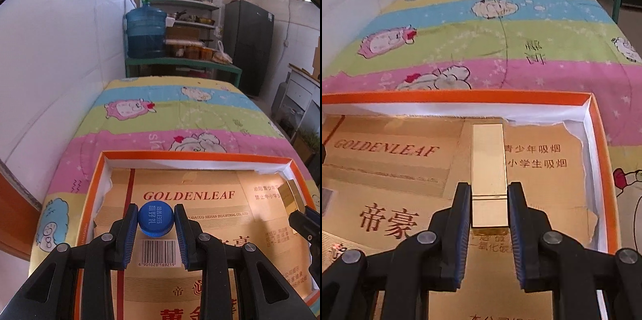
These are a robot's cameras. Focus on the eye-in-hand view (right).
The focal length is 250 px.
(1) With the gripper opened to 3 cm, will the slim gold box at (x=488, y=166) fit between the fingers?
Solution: Yes
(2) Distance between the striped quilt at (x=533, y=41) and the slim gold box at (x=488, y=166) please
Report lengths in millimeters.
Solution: 249 mm
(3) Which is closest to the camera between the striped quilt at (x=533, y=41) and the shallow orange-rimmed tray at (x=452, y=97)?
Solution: The shallow orange-rimmed tray
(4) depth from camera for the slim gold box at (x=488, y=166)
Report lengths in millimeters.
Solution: 124 mm
